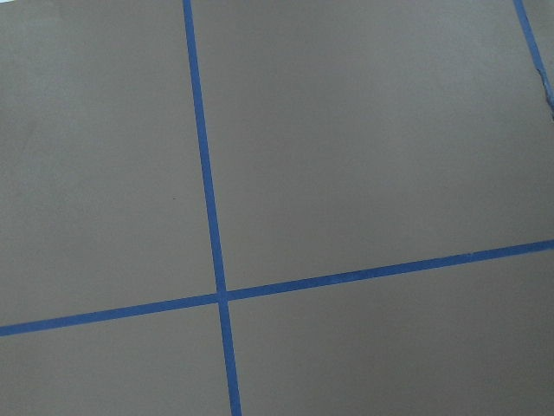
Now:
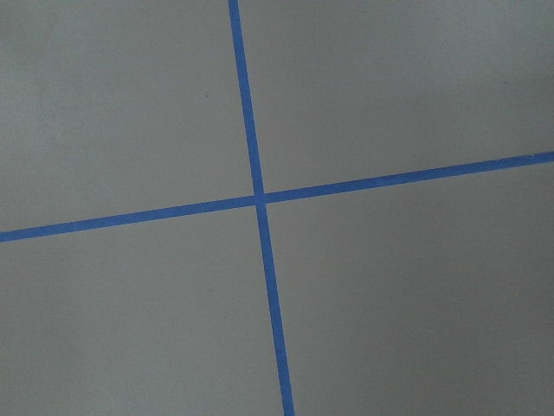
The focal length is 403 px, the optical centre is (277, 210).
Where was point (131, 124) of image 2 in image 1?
[101, 225]
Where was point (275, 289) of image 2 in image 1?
[236, 385]
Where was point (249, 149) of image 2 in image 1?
[213, 249]
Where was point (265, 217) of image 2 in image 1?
[227, 314]
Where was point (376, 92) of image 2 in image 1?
[329, 195]
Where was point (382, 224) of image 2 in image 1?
[336, 320]
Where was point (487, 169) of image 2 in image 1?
[432, 266]
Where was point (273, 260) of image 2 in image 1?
[234, 357]
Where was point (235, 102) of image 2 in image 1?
[200, 205]
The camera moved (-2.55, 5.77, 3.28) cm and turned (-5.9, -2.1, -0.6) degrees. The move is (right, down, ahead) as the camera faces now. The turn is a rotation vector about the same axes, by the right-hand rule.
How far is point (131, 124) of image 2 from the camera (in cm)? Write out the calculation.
Match in image 1: (101, 225)
Lens distortion: small
Corrected for the turn = (101, 225) rotated by (5.9, 2.1, 0.6) degrees = (118, 182)
Shift in y = 182 − 124 = 58 px
Pixels from centre = 182 − 210 = -28 px
Depth = (focal length × move down − pixels from centre × move ahead) ÷ shift = (403 × 5.77 − (-28) × 3.28) ÷ 58 = (2325.31 − (-91.84)) ÷ 58 = 2417.15 ÷ 58 = 41.7 cm
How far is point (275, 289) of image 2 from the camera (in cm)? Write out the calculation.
Match in image 1: (236, 385)
Lens distortion: small
Corrected for the turn = (236, 385) rotated by (5.9, 2.1, 0.6) degrees = (251, 337)
Shift in y = 337 − 289 = 48 px
Pixels from centre = 337 − 210 = 127 px
Depth = (focal length × move down − pixels from centre × move ahead) ÷ shift = (403 × 5.77 − 127 × 3.28) ÷ 48 = (2325.31 − 416.56) ÷ 48 = 1908.75 ÷ 48 = 39.8 cm
